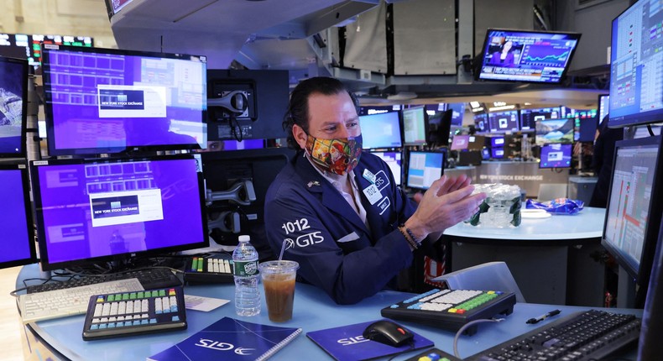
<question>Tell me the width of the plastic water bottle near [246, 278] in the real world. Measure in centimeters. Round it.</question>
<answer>Best guess: 5 centimetres.</answer>
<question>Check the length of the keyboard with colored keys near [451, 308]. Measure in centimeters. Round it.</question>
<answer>Roughly 30 centimetres.</answer>
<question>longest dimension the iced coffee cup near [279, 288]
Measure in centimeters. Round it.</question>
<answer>Somewhere around 14 centimetres.</answer>
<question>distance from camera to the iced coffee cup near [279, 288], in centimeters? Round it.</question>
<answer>The camera is 142 centimetres from the iced coffee cup near [279, 288].</answer>
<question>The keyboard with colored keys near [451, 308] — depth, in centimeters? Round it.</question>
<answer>Close to 136 centimetres.</answer>
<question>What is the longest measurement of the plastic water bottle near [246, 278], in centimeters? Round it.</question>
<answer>Looks like 20 centimetres.</answer>
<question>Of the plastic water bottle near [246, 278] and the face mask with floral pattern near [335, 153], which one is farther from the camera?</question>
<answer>That's the face mask with floral pattern.</answer>
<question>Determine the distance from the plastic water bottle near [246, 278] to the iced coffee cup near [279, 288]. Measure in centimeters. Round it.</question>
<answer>Roughly 13 centimetres in a straight line.</answer>
